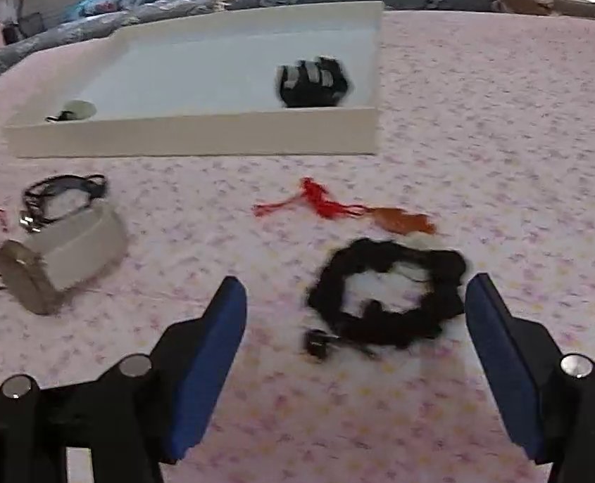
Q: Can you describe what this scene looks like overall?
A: Several small accessories lie on a pale pink cloth with a floral pattern, including a watch with a pale strap, a black ring-shaped band and a red cord with an orange-brown piece. Behind them is a shallow white tray with a couple of small items in it. The gripper's dark and blue fingers reach in from the bottom corners.
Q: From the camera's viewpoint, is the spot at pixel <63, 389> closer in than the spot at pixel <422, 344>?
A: Yes.
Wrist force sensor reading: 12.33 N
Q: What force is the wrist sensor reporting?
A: 12.33 N
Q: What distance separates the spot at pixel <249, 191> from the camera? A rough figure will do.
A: Around 261 mm.
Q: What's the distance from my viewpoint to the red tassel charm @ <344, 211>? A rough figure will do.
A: Maybe 231 mm.
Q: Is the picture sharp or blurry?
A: It is rather soft and blurry, so fine details are hard to make out.
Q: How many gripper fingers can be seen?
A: Two
